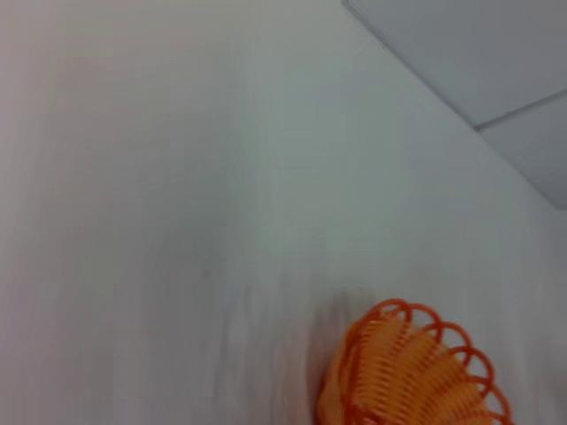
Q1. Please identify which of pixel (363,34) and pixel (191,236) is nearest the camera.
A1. pixel (191,236)

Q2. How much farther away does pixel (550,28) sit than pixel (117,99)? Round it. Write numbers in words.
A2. twenty-two centimetres

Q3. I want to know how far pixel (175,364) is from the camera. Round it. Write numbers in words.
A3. twenty-one centimetres

